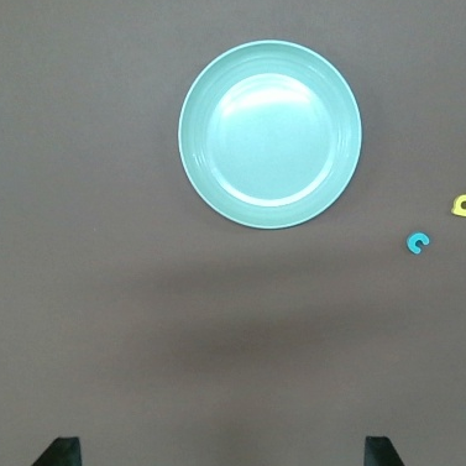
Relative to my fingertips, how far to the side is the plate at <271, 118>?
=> Approximately 0.028 m to the right.
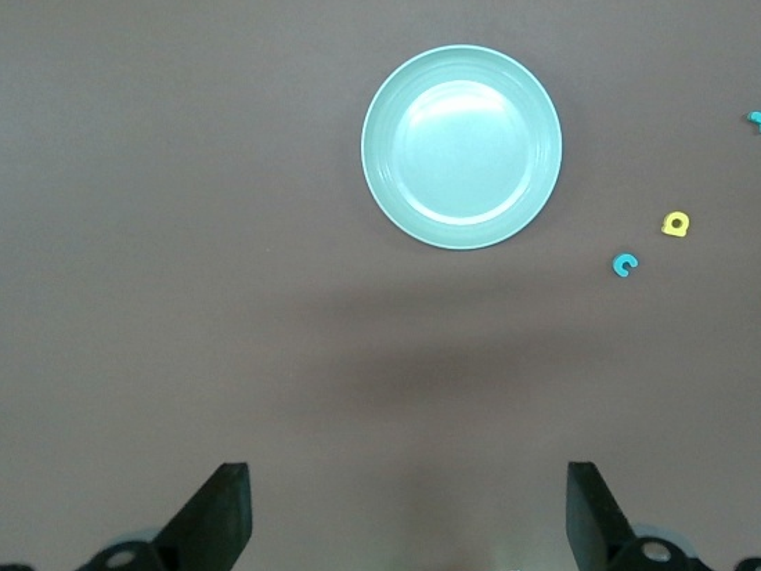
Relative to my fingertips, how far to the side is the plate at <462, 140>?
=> Approximately 0.028 m to the right.
